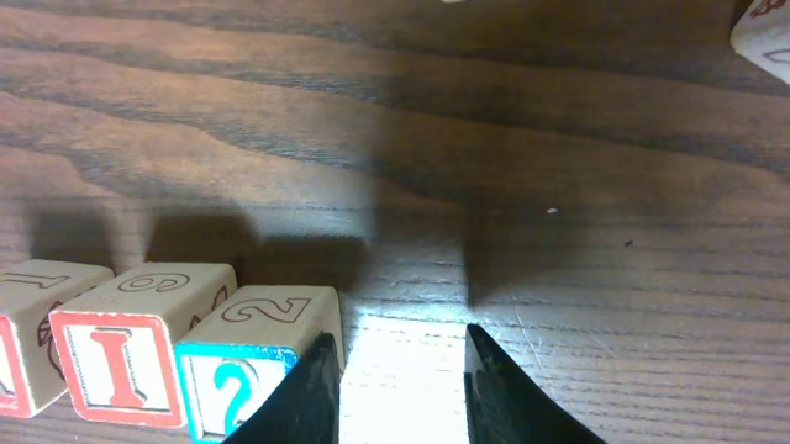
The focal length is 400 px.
Does a push to the left in the image carry the plain engraved block at <119, 327> away from or toward the cube at <240, 352>?
Answer:
away from
Which horizontal direction in the camera image points from the plain engraved block at <119, 327> toward the cube at <240, 352>: left or right?
Answer:
right
